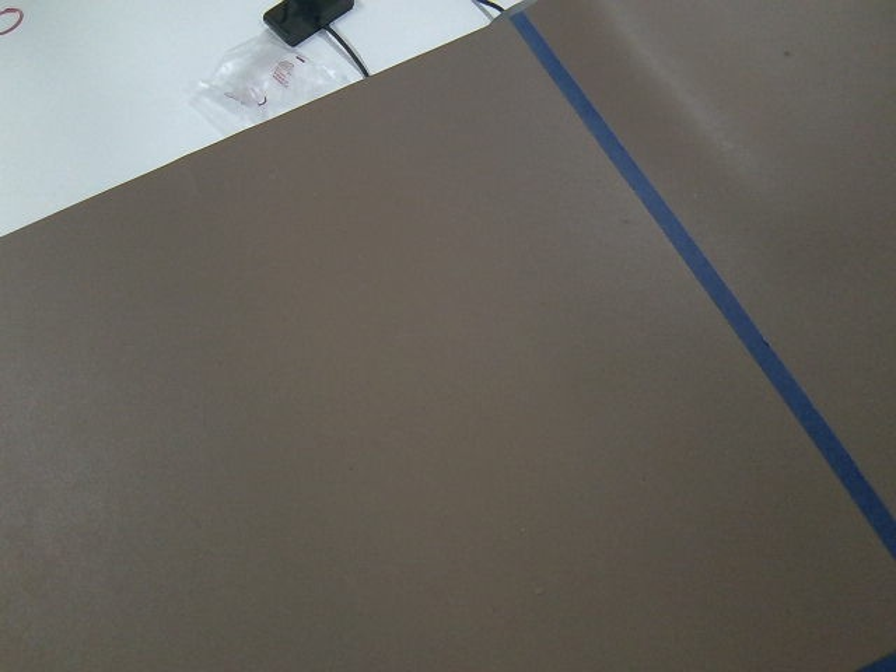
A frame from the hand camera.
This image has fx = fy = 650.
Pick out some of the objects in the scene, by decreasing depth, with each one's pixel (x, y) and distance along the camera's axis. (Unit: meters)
- clear plastic bag: [261, 79], 0.576 m
- blue tape strip: [776, 371], 0.306 m

